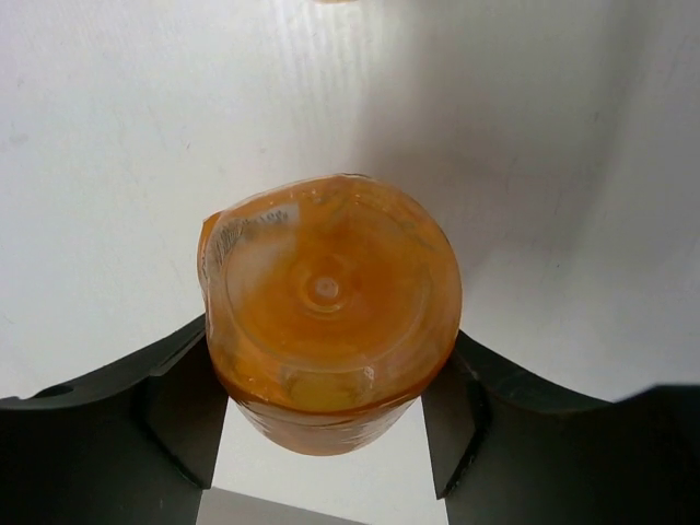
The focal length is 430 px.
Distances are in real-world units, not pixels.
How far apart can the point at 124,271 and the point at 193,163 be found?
0.102 meters

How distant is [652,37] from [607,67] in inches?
0.48

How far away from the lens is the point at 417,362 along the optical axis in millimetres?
93

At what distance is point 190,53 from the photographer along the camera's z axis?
16.1 centimetres

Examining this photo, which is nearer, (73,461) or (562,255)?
(73,461)

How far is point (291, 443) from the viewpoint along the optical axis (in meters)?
0.116

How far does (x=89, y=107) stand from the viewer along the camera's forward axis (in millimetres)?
187

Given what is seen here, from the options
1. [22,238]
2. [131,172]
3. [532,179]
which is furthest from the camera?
[22,238]

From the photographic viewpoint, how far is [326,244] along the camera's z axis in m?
0.103

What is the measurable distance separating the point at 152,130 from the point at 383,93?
0.104 metres

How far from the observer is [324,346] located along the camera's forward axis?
3.65 inches

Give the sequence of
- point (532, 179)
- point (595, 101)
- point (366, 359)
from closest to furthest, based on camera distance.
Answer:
point (366, 359) → point (595, 101) → point (532, 179)

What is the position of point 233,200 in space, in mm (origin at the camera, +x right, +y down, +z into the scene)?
(-50, -31, 200)

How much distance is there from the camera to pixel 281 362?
0.296ft

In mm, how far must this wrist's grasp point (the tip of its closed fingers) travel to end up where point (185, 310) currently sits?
145

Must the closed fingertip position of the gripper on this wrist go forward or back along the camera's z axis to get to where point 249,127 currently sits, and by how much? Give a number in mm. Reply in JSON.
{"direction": "forward", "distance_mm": 25}

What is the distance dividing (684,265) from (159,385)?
0.188 metres

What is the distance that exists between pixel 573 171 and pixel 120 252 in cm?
23.0

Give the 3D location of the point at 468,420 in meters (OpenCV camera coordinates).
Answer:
(0.024, 0.030, 0.082)

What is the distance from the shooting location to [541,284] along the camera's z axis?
0.614ft

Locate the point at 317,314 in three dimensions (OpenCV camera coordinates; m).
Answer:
(-0.005, 0.011, 0.096)

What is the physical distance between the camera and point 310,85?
15.7 centimetres

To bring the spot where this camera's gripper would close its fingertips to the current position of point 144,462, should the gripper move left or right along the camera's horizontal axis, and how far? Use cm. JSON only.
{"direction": "left", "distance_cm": 3.2}

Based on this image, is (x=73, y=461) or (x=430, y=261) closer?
(x=73, y=461)

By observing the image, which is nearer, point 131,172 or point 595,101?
point 595,101

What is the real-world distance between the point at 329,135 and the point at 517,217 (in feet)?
0.266

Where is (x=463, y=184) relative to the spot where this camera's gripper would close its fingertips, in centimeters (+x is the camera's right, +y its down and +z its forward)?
(5.3, -4.9, 1.7)
